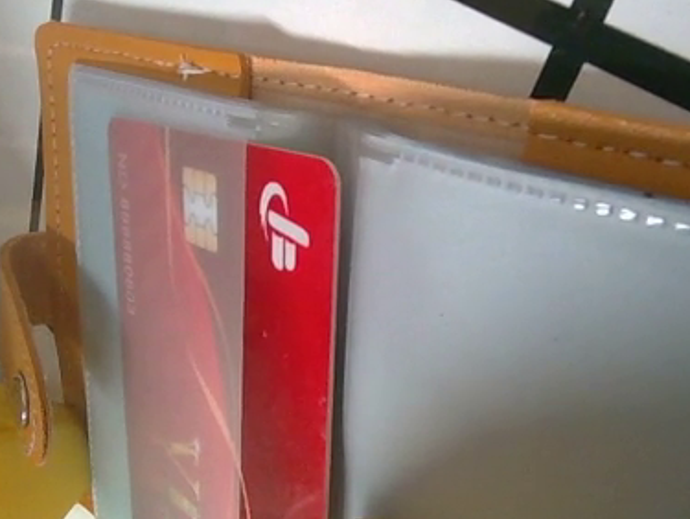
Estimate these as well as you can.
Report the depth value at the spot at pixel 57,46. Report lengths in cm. 13.0 cm
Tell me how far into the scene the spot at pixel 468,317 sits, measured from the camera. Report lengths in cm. 7.5 cm
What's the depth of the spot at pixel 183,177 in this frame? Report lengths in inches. 4.0 in
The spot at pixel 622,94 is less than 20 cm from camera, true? yes
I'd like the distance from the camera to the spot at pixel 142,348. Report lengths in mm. 120 mm
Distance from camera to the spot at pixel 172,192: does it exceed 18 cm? no
